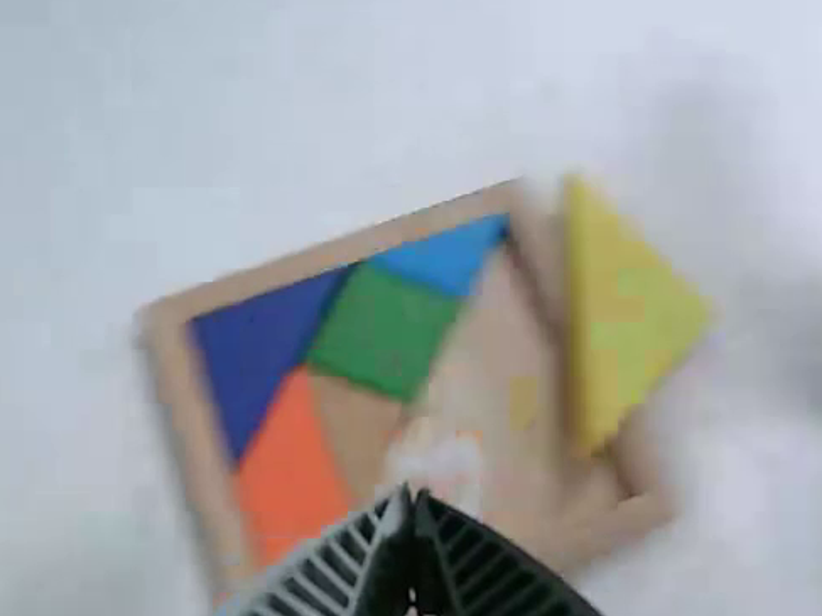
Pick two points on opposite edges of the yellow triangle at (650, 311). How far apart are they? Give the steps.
Physical size: about 4.6 cm
Endpoints: (569, 314), (709, 310)
Apparent size = sqrt((709 - 569)^2 + (314 - 310)^2) = 140 px
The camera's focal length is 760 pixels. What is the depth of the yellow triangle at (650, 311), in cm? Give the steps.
Depth = focal length * physical size / apparent size = 760 * 4.6 / 140 = 25.0 cm
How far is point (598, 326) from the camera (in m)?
0.230
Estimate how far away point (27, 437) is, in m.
0.215
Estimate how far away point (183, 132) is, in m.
0.252
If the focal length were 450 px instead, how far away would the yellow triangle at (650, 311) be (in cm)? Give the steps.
Depth = focal length * physical size / apparent size = 450 * 4.6 / 140 = 14.8 cm
